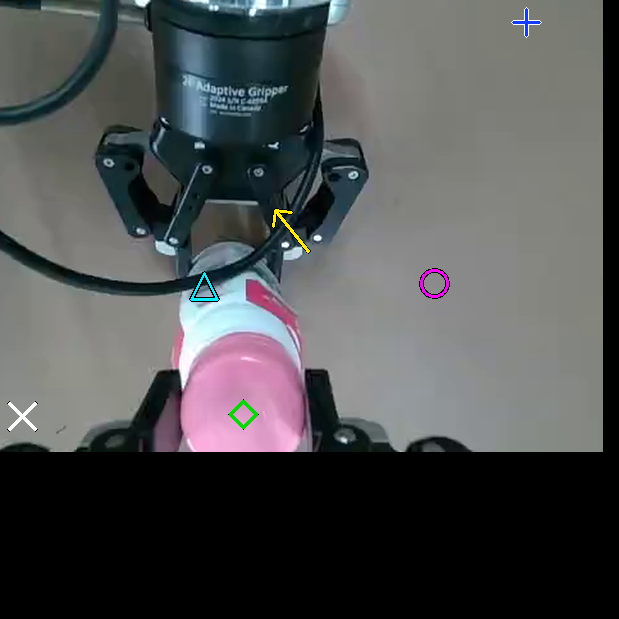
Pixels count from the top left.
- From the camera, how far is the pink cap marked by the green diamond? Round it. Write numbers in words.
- Six inches
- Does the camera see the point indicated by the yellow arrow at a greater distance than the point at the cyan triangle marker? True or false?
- True
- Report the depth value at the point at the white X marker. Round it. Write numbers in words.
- Thirteen inches
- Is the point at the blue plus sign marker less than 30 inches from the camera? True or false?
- True
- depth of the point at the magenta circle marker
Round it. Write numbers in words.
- Fourteen inches
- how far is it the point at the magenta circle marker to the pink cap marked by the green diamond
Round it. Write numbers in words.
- Ten inches
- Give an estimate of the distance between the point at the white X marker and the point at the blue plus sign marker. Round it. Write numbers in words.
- Eighteen inches
